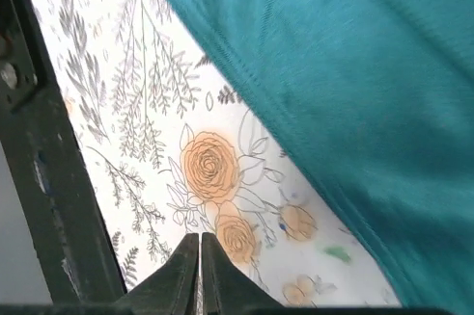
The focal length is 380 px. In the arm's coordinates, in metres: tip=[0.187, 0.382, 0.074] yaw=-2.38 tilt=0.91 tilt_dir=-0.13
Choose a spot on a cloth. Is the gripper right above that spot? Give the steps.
Cloth: pixel (371, 63)
Going straight down, the gripper lands at: (269, 213)
Error right in the image ≈ 0.046 m
Error up in the image ≈ 0.068 m
Image right, in the arm's axes = (cos(yaw), sin(yaw)) = (cos(-2.38), sin(-2.38)) = (-0.724, -0.690)
Image up, in the arm's axes = (-sin(yaw), cos(yaw)) = (0.690, -0.724)
Move = error right × image right + error up × image up = 0.046 × (-0.724, -0.690) + 0.068 × (0.690, -0.724) = (0.014, -0.081) m
New position = tip + move = (0.187, 0.382) + (0.014, -0.081) = (0.201, 0.301) m
Distance to move = √(0.014² + (-0.081)²) = 0.082 m
Lined up (within 0.02 m)? 0.082 ≥ 0.02, so no
